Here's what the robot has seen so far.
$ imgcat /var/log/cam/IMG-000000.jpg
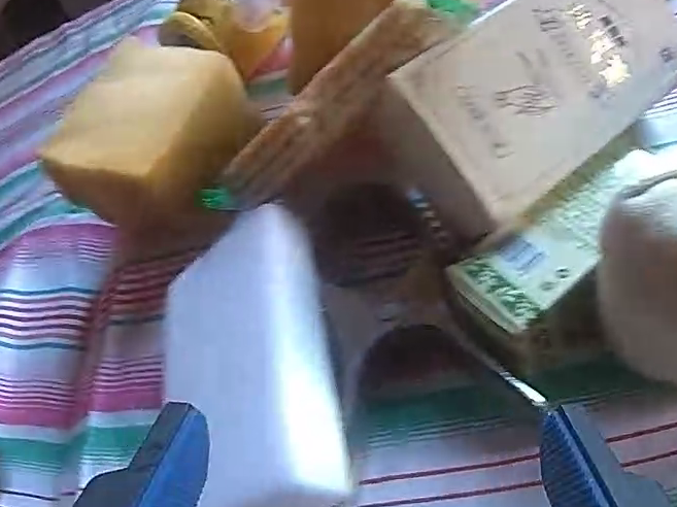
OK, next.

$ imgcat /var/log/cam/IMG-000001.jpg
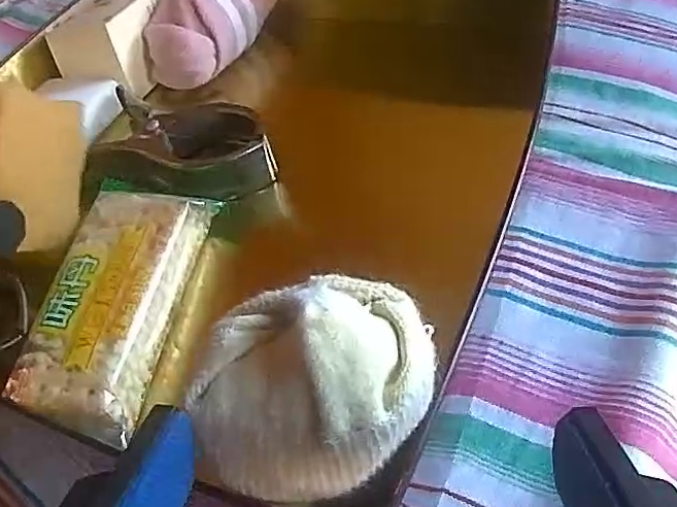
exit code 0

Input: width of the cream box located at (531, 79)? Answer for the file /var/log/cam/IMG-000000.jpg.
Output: I'd say 2 in.
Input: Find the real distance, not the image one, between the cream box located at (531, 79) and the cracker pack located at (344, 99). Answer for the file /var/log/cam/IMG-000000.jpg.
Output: Straight line: 2 in.
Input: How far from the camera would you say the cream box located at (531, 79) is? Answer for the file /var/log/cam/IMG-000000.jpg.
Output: The camera is 7 in from the cream box located at (531, 79).
